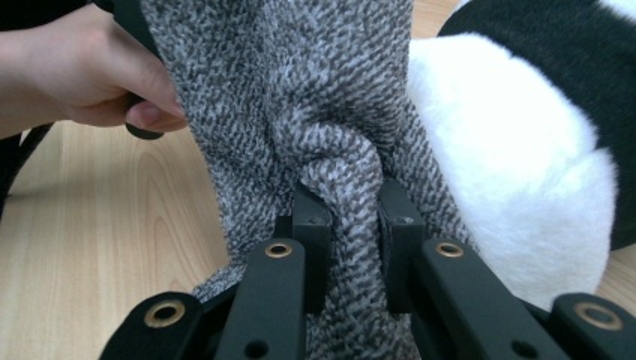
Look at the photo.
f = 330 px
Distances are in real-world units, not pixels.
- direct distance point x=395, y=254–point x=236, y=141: 52 millimetres.
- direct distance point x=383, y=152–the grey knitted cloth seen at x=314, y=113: 24 millimetres.
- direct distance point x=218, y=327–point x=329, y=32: 69 millimetres.
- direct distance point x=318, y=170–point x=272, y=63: 34 millimetres.
